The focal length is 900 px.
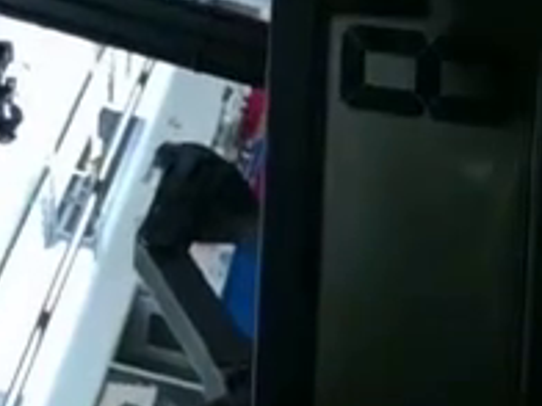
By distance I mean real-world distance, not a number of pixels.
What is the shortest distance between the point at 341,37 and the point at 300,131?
0.011m

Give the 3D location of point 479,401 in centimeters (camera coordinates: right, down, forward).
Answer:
(2.3, 2.2, 9.5)

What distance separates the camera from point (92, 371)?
4.069 meters

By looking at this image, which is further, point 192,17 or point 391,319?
point 192,17

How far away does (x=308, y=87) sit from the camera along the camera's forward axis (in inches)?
3.77

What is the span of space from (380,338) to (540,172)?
0.080 ft

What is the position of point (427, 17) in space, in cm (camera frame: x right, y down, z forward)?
(1.6, -1.9, 9.5)

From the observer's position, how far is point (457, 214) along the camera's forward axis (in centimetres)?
9.5

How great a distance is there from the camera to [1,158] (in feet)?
13.767

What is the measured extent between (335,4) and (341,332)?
0.035 metres

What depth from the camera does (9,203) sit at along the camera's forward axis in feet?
13.661

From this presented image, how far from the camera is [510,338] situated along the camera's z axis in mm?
95

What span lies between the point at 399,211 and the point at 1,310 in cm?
416.4

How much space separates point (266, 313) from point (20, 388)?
410.5 centimetres

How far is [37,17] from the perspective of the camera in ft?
1.930

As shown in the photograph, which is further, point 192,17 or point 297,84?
point 192,17

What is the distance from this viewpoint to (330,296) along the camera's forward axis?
96 millimetres

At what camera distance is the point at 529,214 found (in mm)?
95

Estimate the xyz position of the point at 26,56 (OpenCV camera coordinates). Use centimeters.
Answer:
(-111.3, -65.6, 426.0)

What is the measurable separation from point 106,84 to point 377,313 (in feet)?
14.122
